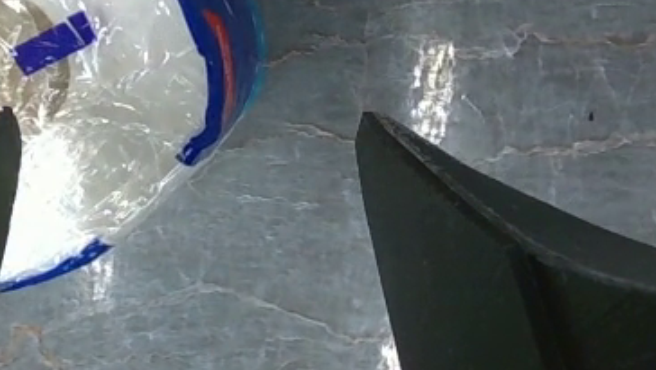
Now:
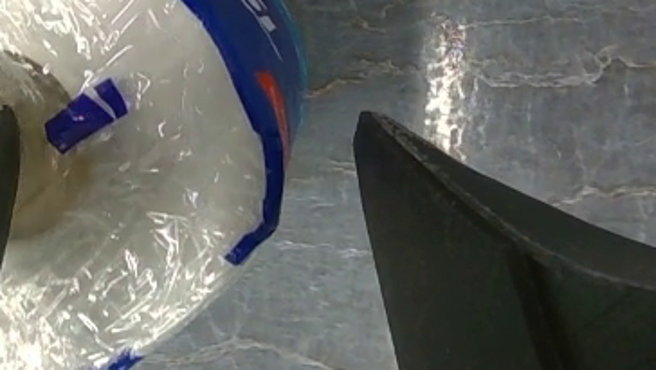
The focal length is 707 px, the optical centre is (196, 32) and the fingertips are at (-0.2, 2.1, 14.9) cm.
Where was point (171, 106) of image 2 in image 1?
[132, 34]
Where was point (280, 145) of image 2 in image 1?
[222, 71]
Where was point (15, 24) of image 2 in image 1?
out of view
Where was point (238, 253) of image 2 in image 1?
[187, 154]
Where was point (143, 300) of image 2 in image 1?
[110, 194]
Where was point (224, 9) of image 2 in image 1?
out of view
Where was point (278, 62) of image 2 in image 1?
[227, 13]
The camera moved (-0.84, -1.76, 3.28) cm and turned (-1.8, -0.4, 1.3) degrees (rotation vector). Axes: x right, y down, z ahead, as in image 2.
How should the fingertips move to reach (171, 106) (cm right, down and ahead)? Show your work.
Same point in image 1: (132, 34)
Lens distortion: small
Without the rotation = (132, 34) rotated by (1.8, 0.4, -1.3) degrees = (137, 13)
Disparity in y = 13 - 106 = -93 px
Pixels from centre = 13 - 32 = -19 px
Depth = (focal length * move down - pixels from centre * move ahead) / disparity = (707 * (-1.76) - (-19) * 3.28) / (-93) = (-1244.32 - (-62.32)) / (-93) = -1182 / (-93) = 12.7 cm
Right of the camera = (x - centre x) * depth / focal length = (171 - 196) * 12.7 / 707 = -0.4 cm
Down from the camera = (y - centre y) * depth / focal length = (106 - 32) * 12.7 / 707 = 1.3 cm
From the fingertips = (right, down, depth) - fingertips = (-0.4, 1.3, 12.7) - (-0.2, 2.1, 14.9) = (-0.2, -0.8, -2.2) cm
Would the fingertips close on that exact spot? no
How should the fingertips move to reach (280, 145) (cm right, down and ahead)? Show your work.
Same point in image 1: (222, 71)
Lens distortion: small
Without the rotation = (222, 71) rotated by (1.8, 0.4, -1.3) degrees = (228, 48)
Disparity in y = 48 - 145 = -97 px
Pixels from centre = 48 - 32 = 16 px
Depth = (focal length * move down - pixels from centre * move ahead) / disparity = (707 * (-1.76) - 16 * 3.28) / (-97) = (-1244.32 - 52.48) / (-97) = -1296.8 / (-97) = 13.4 cm
Right of the camera = (x - centre x) * depth / focal length = (280 - 196) * 13.4 / 707 = 1.6 cm
Down from the camera = (y - centre y) * depth / focal length = (145 - 32) * 13.4 / 707 = 2.1 cm
From the fingertips = (right, down, depth) - fingertips = (1.6, 2.1, 13.4) - (-0.2, 2.1, 14.9) = (1.8, 0.0, -1.5) cm
Would the fingertips close on that exact spot? maybe
